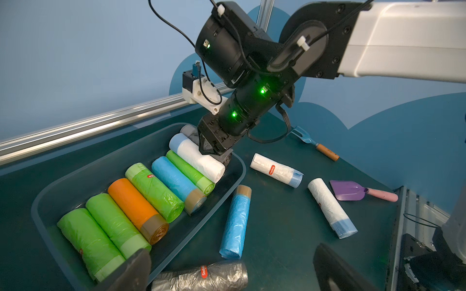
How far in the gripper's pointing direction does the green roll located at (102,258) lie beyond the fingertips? The green roll located at (102,258): 9.7 cm.
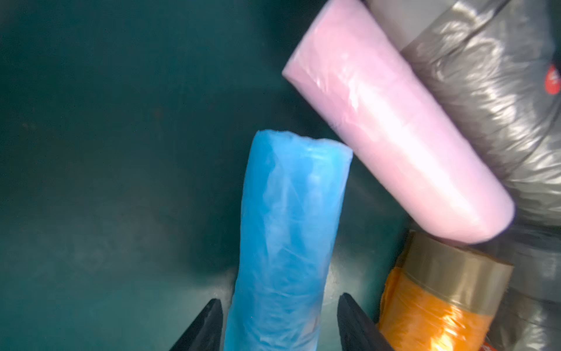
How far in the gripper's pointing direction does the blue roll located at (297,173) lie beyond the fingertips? The blue roll located at (297,173): 0.6 cm.
